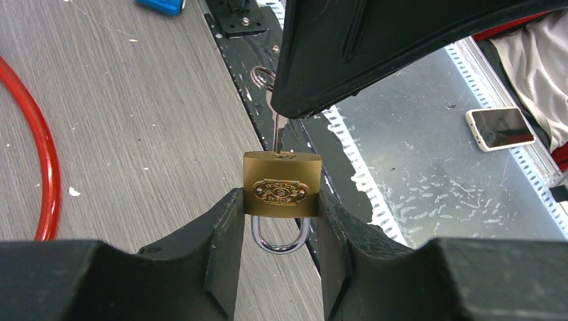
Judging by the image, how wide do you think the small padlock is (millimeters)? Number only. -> 36
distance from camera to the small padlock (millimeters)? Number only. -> 133
